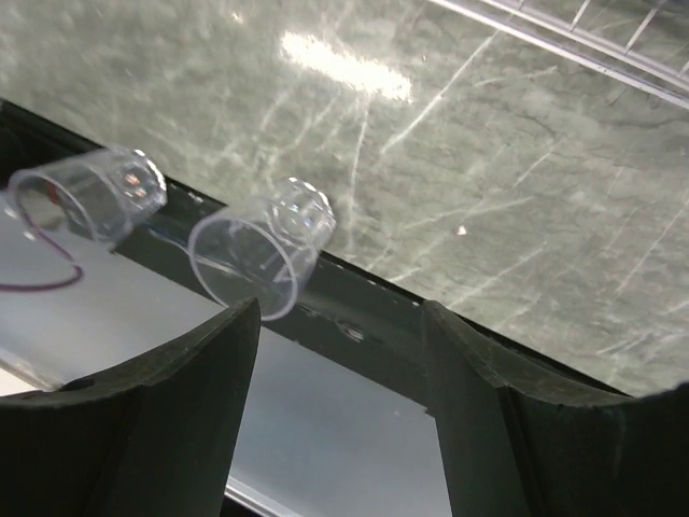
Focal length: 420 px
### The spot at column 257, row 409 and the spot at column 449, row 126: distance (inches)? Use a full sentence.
As the crow flies, the spot at column 257, row 409 to the spot at column 449, row 126 is 16.9 in.

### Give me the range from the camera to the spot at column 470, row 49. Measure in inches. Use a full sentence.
The spot at column 470, row 49 has a depth from the camera of 9.9 in.

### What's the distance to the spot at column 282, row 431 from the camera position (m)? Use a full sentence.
The distance from the camera to the spot at column 282, row 431 is 0.548 m.

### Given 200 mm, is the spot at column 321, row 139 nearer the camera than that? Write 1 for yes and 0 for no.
0

